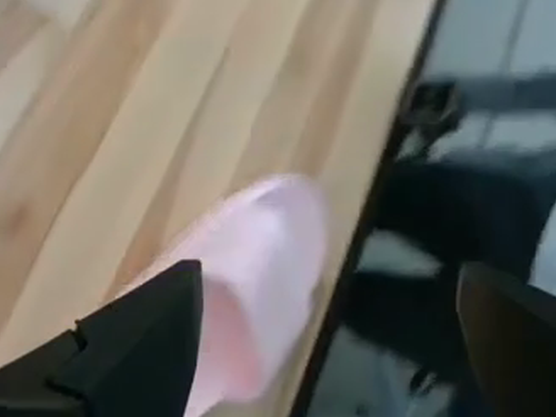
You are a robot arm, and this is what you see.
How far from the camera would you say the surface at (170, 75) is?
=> about 327 millimetres
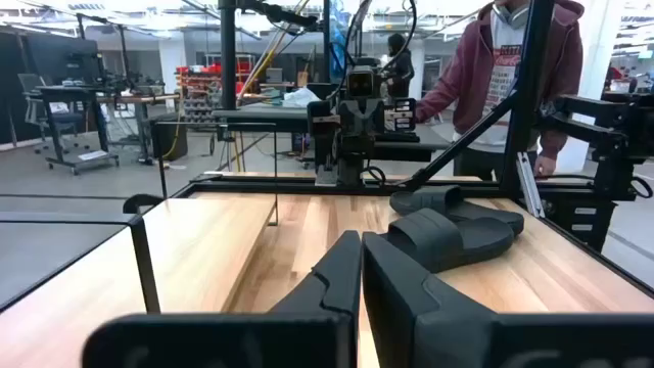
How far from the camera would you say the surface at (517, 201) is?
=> about 622 millimetres
